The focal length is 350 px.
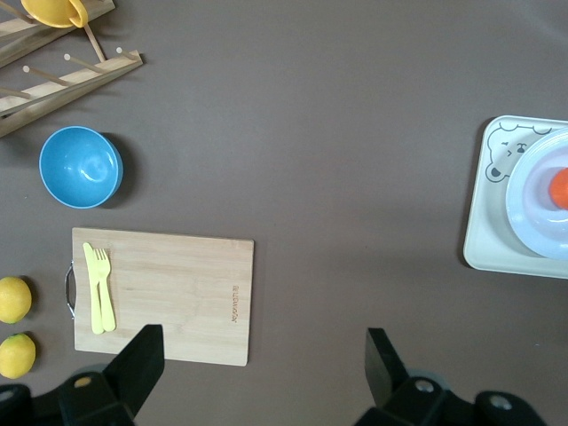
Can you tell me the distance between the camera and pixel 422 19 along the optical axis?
56.1 centimetres

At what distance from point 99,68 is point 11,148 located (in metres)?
0.233

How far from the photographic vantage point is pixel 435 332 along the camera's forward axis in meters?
0.629

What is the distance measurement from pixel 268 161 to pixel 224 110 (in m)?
0.115

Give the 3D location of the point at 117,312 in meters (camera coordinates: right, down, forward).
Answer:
(-0.316, 0.179, 0.638)

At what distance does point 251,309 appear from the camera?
63.6cm

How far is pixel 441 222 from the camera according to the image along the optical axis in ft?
1.981

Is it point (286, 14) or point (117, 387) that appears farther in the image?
point (286, 14)

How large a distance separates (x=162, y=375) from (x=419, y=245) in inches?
21.38

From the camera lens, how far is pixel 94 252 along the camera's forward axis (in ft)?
2.036

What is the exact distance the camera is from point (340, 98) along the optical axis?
0.583 meters

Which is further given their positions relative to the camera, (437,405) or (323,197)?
(323,197)

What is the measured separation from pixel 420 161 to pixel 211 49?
0.405m

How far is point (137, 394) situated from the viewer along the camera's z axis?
12.4cm

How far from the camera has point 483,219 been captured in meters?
0.596

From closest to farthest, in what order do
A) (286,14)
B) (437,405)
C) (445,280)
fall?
1. (437,405)
2. (286,14)
3. (445,280)

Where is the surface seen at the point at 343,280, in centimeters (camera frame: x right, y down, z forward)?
(10.3, 11.6, 62.4)
